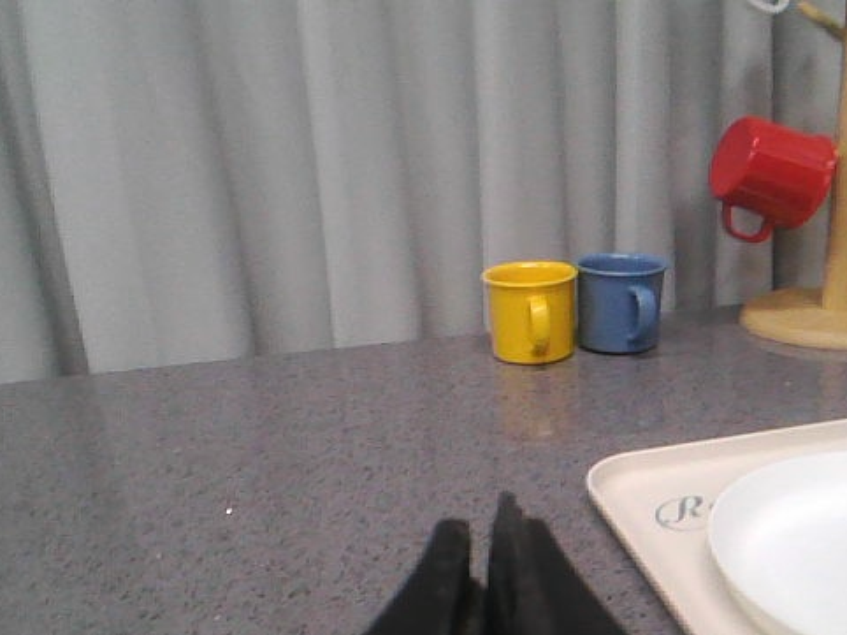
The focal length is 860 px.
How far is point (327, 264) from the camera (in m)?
0.736
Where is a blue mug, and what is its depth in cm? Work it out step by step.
Location: (621, 282)
Opposite edges: (579, 303), (659, 303)
Apparent size = 659 - 579 = 80 px
Physical size ≈ 6.7 cm
Depth = focal length · physical size / apparent size = 860 · 6.7 / 80 = 72.0 cm
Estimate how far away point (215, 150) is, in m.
0.684
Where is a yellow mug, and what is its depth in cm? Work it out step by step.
Location: (531, 291)
Opposite edges: (489, 312), (571, 312)
Apparent size = 571 - 489 = 82 px
Physical size ≈ 6.6 cm
Depth = focal length · physical size / apparent size = 860 · 6.6 / 82 = 69.2 cm
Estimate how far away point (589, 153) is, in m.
0.756
